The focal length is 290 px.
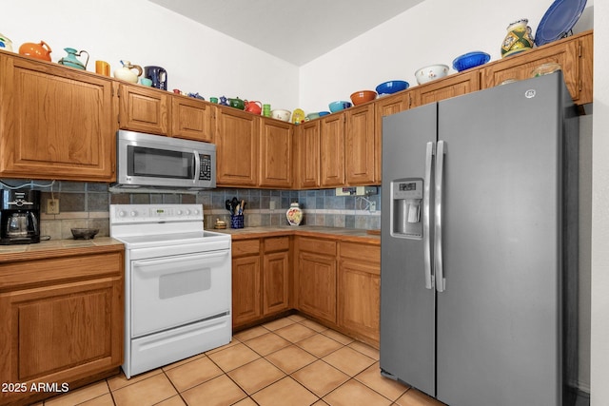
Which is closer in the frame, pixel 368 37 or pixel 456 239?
pixel 456 239

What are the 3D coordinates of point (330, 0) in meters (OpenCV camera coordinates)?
(0.24, -1.82, 2.60)

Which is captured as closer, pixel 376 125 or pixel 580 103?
pixel 580 103

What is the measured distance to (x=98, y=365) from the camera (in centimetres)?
182

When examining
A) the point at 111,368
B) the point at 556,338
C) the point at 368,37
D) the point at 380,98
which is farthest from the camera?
the point at 368,37

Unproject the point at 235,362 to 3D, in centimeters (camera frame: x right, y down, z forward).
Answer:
(-50, 115, 208)

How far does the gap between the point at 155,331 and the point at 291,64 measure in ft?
11.0

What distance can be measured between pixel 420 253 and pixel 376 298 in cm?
73

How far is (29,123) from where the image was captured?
72.4 inches

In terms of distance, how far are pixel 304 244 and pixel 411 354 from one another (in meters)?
1.37

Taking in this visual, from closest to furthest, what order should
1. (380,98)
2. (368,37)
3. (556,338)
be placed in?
(556,338), (380,98), (368,37)

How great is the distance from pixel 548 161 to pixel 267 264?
2.18 meters

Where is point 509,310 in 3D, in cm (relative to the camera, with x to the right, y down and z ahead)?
(96, 50, 135)

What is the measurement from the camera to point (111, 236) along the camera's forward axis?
2283 mm

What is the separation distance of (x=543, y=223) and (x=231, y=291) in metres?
2.14

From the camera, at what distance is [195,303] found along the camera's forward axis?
85.7 inches

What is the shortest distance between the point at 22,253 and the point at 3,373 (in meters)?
0.63

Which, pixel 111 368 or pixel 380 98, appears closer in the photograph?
pixel 111 368

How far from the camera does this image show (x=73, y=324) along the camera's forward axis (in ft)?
5.74

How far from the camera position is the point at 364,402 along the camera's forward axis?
1.67 metres

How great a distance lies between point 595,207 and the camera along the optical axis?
138cm

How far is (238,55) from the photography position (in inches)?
129

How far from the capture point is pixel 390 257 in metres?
1.82
